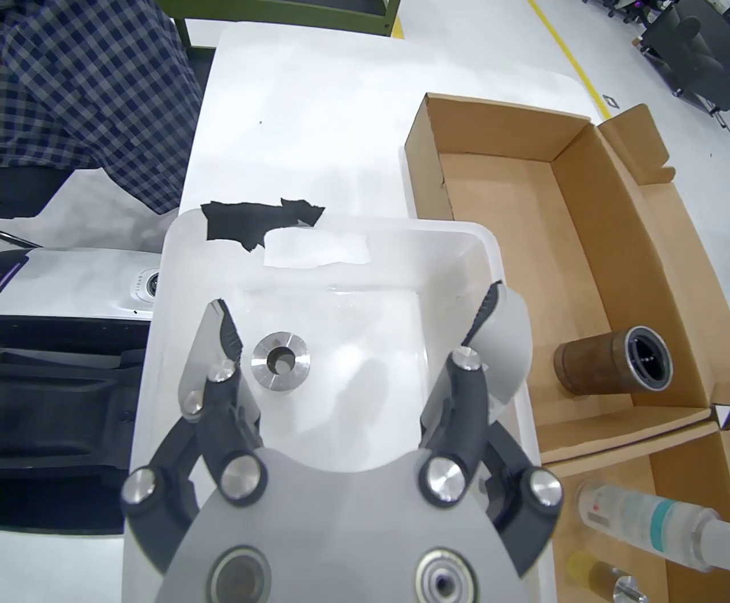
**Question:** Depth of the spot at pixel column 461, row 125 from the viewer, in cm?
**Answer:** That's 29.2 cm.

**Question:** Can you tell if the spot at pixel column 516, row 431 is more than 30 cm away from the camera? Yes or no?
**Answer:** No

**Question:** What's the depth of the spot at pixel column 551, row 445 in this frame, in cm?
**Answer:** I'd estimate 17.8 cm.

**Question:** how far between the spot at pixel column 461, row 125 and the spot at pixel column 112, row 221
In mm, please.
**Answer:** 1059 mm or so.

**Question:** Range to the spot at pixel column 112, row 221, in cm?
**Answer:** It's roughly 84.2 cm from the lens.

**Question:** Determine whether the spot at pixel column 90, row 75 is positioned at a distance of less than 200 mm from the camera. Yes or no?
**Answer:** No

